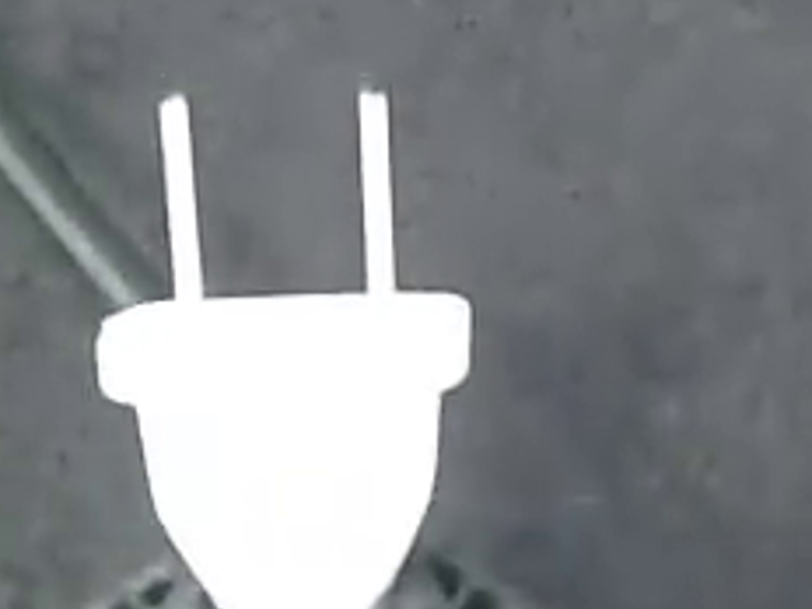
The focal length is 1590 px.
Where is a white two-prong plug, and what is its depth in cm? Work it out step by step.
Location: (285, 411)
Endpoints: (142, 419), (433, 483)
Span in the image = sqrt((433 - 142)^2 + (483 - 419)^2) = 298 px
Physical span: about 2.2 cm
Depth = focal length * physical span / span in the image = 1590 * 2.2 / 298 = 11.7 cm
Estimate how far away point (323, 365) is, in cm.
10.8
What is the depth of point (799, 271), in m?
0.163
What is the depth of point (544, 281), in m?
0.161
